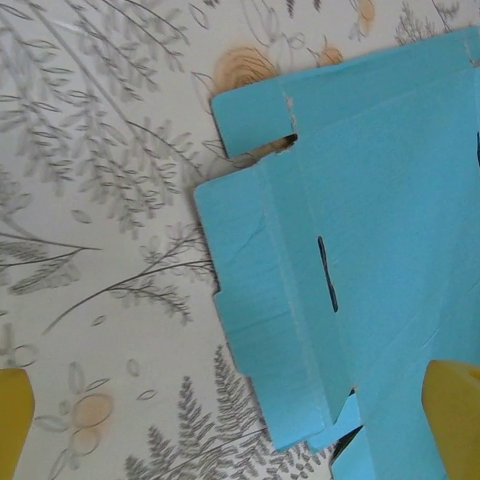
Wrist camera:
approach-axis distance from the gripper tips to the paper box at (374,230) = 12.2 cm
sideways alignment to the paper box at (374,230) = 8.3 cm right
